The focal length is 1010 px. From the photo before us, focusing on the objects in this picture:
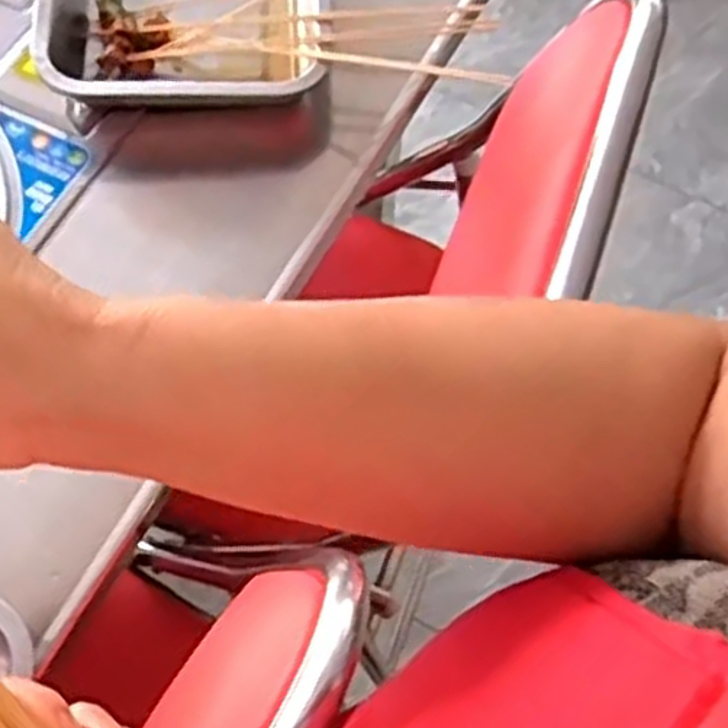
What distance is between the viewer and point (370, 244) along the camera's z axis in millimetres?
1014

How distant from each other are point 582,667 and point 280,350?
0.116m

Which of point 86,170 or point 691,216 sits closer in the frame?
point 86,170

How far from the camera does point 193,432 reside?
270 millimetres

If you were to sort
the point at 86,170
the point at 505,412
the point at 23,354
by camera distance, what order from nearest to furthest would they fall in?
the point at 23,354 < the point at 505,412 < the point at 86,170

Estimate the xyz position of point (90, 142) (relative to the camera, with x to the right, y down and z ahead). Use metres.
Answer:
(-0.206, -0.167, 0.747)

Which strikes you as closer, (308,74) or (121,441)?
(121,441)

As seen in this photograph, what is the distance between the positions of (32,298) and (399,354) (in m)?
0.107

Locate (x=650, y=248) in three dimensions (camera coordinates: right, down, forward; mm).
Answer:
(456, -185, 1623)

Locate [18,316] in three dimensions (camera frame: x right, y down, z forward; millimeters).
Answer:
(-86, -12, 247)

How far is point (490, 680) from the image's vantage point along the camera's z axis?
0.285 meters

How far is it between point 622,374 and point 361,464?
0.092 meters

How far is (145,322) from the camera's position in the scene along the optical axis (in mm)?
264

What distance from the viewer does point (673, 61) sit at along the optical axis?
5.586ft

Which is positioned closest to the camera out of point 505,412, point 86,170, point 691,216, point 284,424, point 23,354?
point 23,354

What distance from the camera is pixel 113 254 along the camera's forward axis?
0.717m

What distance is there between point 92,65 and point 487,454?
570mm

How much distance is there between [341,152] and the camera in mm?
784

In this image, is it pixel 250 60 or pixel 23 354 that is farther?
pixel 250 60

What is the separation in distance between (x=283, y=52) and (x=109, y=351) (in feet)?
1.854

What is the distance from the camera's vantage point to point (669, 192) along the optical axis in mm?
1622

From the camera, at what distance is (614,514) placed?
0.311 m

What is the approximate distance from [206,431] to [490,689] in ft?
0.347
